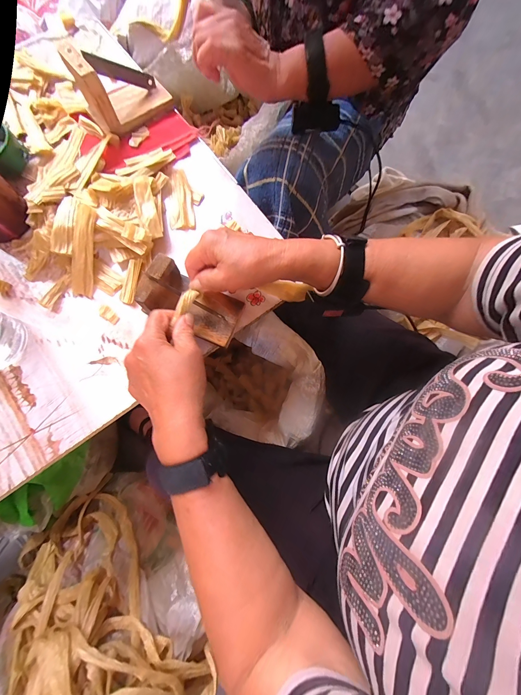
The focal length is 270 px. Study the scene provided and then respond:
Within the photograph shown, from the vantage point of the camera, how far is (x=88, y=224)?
329mm

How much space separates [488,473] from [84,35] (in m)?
0.771

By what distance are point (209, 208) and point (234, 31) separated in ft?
0.622

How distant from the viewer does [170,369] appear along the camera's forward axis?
9.79 inches

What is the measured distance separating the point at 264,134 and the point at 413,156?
80.3cm

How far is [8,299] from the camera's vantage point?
0.338 m

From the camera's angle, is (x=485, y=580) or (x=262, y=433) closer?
(x=485, y=580)

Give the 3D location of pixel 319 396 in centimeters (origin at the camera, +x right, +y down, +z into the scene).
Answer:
(9.6, 7.8, 43.9)

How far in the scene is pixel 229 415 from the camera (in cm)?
48.6

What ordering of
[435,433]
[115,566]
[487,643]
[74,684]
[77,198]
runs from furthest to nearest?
[115,566] > [74,684] > [77,198] > [435,433] > [487,643]

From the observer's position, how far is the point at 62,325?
13.18 inches

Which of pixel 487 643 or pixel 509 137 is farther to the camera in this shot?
pixel 509 137

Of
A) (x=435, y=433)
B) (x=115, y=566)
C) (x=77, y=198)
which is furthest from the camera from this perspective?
(x=115, y=566)

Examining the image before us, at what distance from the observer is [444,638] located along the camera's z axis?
0.432ft

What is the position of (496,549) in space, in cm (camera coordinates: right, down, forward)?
(11.8, 10.1, 13.6)

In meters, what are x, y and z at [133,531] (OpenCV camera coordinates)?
(-0.265, 0.385, 0.569)

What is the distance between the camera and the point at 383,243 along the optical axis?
278 mm

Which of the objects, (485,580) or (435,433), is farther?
(435,433)

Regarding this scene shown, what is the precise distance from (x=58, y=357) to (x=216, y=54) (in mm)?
403

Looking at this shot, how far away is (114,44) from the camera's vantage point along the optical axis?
17.57 inches

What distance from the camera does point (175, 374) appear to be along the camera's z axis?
0.818 feet

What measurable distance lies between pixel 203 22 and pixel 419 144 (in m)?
0.977

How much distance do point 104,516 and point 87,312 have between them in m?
0.522
